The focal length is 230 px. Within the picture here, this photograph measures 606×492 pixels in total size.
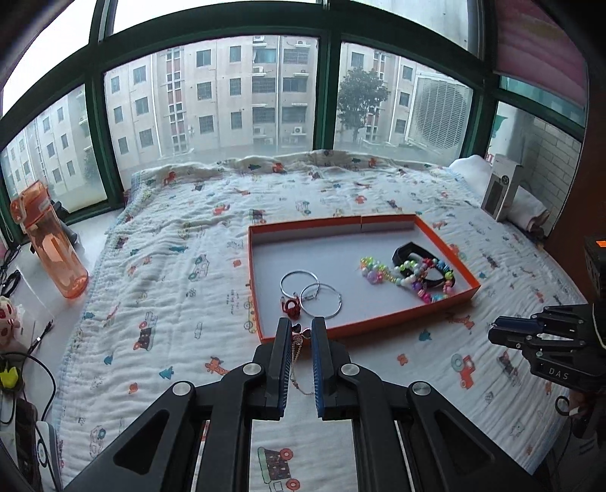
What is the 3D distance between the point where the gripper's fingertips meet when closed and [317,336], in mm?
29

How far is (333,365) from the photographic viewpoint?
0.085 meters

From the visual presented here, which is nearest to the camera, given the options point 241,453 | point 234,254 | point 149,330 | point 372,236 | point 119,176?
point 241,453

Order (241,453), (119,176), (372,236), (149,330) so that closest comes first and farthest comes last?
(241,453) → (149,330) → (372,236) → (119,176)

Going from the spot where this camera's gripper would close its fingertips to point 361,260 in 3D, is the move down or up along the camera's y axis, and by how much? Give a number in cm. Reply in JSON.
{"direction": "up", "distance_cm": 3.9}

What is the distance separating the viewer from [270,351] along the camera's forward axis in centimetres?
9.3

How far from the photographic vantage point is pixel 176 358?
0.681 feet

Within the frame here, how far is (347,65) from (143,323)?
0.709m

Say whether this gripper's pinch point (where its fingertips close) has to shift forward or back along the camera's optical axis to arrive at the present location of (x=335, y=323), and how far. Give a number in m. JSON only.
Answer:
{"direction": "forward", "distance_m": 0.123}

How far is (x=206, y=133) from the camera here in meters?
0.491

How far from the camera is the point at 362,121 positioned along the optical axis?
0.568 metres

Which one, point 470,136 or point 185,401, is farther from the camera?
point 470,136

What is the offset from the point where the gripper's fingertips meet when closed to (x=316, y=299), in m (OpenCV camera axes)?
(0.016, 0.009, 0.147)

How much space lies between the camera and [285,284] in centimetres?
29.3

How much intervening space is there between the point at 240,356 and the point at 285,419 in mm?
79

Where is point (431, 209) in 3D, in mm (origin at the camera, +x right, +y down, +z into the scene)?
(298, -125, 475)

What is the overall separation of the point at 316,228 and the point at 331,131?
35.7 centimetres

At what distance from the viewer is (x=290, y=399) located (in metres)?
0.188

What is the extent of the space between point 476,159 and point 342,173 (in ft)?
1.844

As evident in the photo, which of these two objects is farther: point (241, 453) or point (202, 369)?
point (202, 369)

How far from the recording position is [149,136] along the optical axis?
440 millimetres

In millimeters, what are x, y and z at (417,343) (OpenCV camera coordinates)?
(129, 91, 232)

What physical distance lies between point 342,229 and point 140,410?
1.238 feet

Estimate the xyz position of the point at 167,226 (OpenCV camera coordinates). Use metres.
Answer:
(-0.253, -0.068, 0.376)

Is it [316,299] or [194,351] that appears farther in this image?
[316,299]

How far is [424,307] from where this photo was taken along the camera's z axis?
23.9 cm

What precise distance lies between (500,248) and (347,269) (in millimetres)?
391
